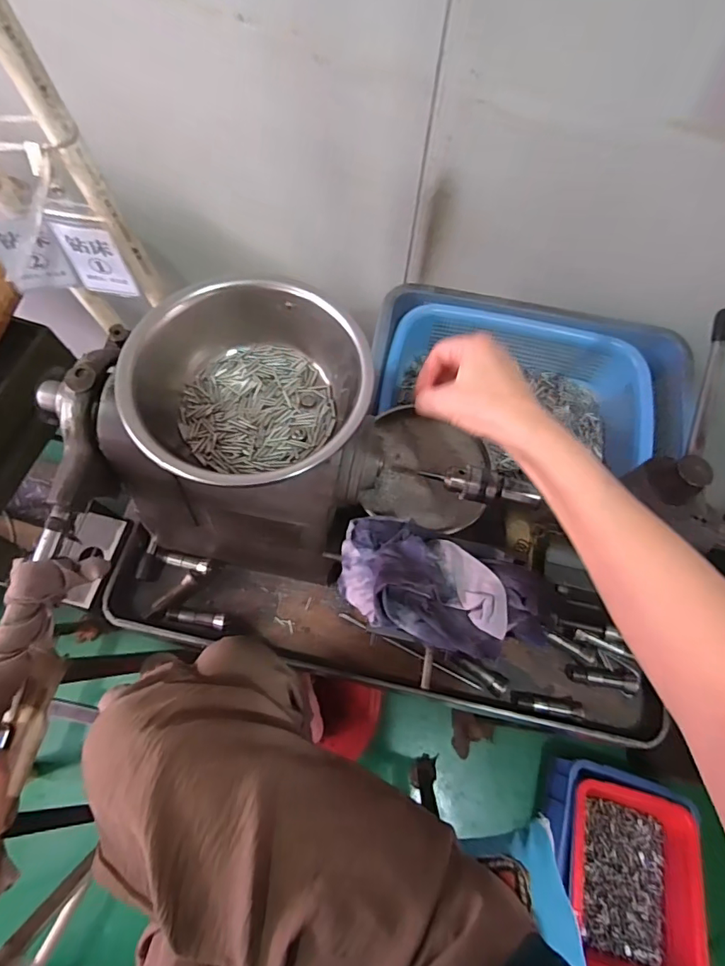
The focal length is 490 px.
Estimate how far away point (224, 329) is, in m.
0.35
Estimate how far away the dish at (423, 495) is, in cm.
51.7
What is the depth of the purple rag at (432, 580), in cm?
41.4
